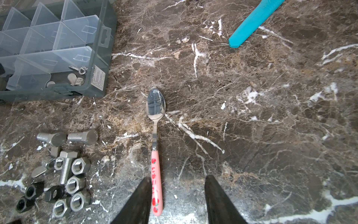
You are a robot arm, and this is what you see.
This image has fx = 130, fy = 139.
### Quick check: fingertips to the spoon at (155,112), along the approach axis, how far? Roughly is fine. Don't use digits.
Twelve centimetres.

### In a straight line, how far is the loose screws at (83,136) from the fingertips? Roughly is fine. Don't use digits.
Nineteen centimetres.

### Determine whether the gripper is lined up with the spoon at (155,112) to a tolerance of 5.1 centimetres.
Yes.

